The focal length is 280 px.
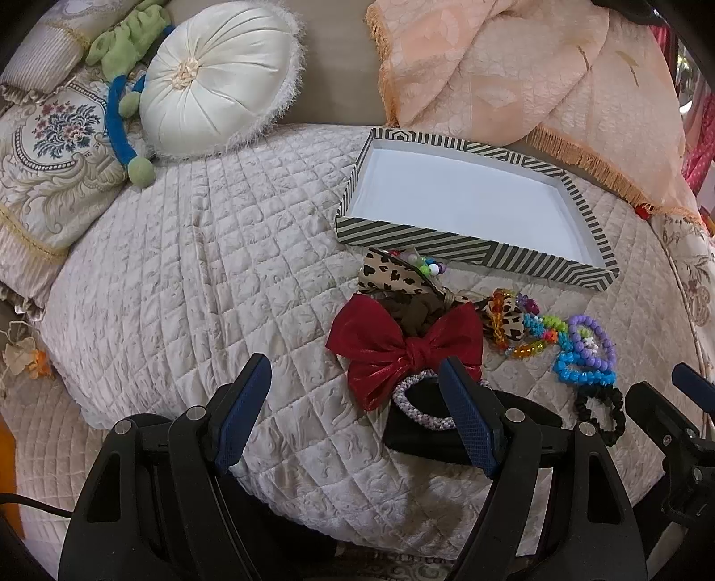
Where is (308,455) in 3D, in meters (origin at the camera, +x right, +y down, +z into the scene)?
(-0.032, 0.114, 0.168)

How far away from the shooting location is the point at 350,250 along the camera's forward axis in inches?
10.62

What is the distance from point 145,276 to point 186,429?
0.944 feet

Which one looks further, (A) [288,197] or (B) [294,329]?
(A) [288,197]

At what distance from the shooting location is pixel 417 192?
320mm

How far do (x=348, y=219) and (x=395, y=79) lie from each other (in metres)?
0.339

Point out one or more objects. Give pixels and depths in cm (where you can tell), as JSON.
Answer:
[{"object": "round white cushion", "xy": [215, 76], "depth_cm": 32.7}, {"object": "peach throw", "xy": [514, 67]}]

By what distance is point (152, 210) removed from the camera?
343 mm

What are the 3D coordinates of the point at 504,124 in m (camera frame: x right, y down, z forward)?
(0.272, -0.304, 0.375)

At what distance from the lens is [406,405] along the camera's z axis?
150 millimetres

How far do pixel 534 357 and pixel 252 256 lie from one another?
0.284 meters

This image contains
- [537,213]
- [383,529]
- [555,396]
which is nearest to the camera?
[383,529]

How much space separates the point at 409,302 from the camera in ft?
0.694

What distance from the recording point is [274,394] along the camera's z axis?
18.9 cm

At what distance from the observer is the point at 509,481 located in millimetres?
46

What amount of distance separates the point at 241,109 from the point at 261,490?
0.519m

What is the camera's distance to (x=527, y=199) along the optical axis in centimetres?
32.2

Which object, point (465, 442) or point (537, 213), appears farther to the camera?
point (537, 213)
